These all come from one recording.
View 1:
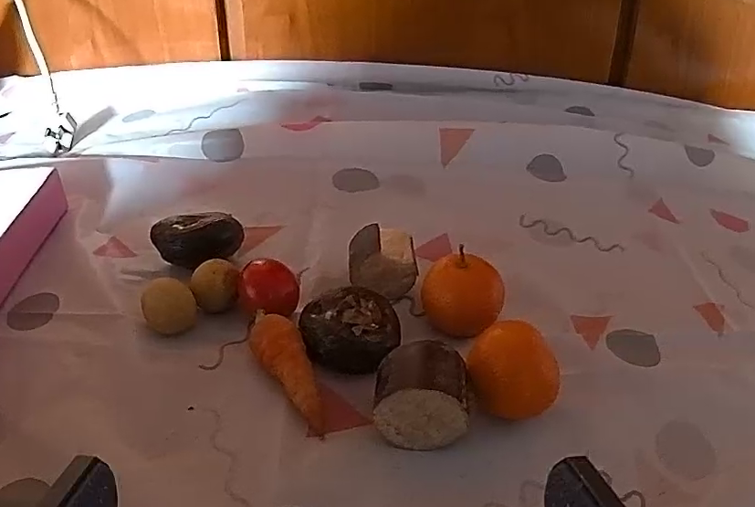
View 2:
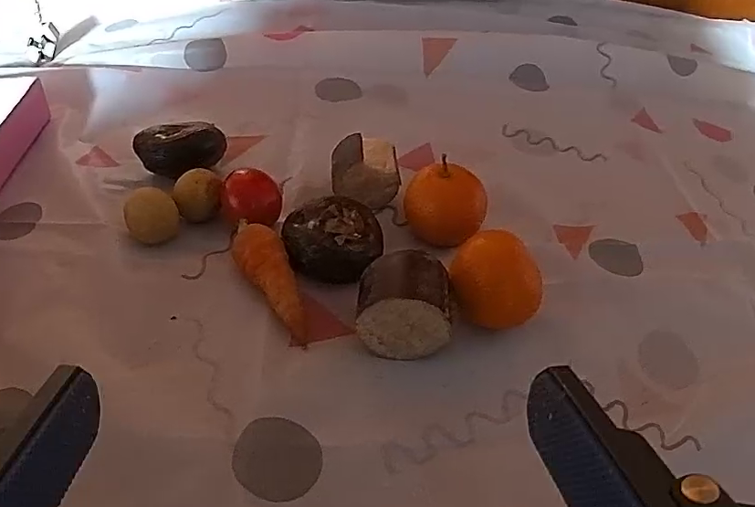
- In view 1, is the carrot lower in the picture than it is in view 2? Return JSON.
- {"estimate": "yes"}
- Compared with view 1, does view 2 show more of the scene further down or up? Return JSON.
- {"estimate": "down"}
